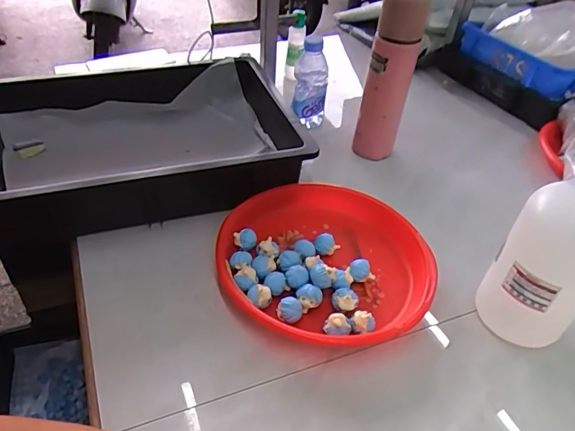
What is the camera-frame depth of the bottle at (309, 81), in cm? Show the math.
Edges: (314, 34), (306, 127)
Real size parallel to the image plane ≈ 15.7 cm
Apparent size = √((314 − 306)² + (127 − 34)²) = 93 px
Focal length ≈ 460 px
Distance from the camera = focal length × real size ÷ apparent size = 460 × 15.7 ÷ 93 = 77.7 cm
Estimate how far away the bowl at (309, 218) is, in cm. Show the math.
Edges: (215, 268), (438, 268)
Real size parallel to the image plane ≈ 27.5 cm
Apparent size = 438 − 215 = 223 px
Distance from the camera = focal length × real size ÷ apparent size = 460 × 27.5 ÷ 223 = 56.7 cm
